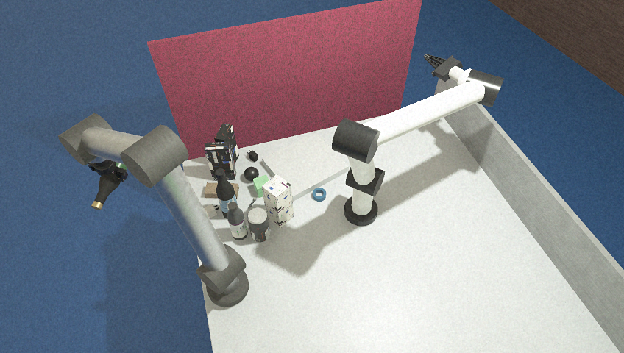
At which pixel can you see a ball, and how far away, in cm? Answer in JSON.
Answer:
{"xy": [251, 173], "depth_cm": 158.9}

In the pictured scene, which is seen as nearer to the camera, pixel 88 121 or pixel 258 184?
pixel 88 121

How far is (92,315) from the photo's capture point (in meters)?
2.268

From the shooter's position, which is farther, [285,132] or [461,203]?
[285,132]

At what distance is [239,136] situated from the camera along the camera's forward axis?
2093 millimetres

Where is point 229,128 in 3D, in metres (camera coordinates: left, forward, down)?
(0.307, 1.571, -0.179)

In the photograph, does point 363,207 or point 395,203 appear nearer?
point 363,207

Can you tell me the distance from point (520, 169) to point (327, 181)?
26.57 inches

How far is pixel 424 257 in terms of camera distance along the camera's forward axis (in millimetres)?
1417

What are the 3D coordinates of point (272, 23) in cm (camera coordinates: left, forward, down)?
(15.7, 169.0, -61.3)

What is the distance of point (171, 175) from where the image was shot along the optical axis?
3.174 feet

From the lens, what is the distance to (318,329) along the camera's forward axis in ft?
4.160

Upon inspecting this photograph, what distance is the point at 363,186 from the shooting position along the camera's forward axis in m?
1.342

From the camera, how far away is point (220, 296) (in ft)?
4.266

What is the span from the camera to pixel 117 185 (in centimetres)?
135.7

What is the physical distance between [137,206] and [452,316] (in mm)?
2123

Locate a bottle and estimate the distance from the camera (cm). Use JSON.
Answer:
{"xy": [224, 191], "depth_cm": 140.3}

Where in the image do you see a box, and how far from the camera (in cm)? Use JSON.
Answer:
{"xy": [306, 165], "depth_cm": 163.9}

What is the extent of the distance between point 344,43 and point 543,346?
136.5 cm

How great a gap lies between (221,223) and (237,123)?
67.0cm
